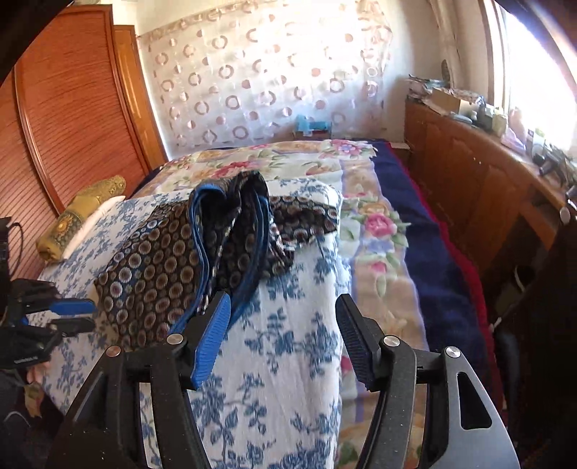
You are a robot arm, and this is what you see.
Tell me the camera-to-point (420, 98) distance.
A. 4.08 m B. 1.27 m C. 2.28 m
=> B
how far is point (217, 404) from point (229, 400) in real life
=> 0.01 m
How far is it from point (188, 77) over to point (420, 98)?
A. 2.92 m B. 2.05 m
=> B
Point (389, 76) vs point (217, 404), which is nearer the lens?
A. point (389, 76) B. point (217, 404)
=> B
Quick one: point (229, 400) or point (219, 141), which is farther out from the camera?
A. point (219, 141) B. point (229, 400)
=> A
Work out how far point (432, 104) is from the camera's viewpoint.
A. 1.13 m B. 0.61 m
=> A
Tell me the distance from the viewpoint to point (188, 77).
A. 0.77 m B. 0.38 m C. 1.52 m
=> C
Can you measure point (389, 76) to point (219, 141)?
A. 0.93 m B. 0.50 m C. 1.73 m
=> C
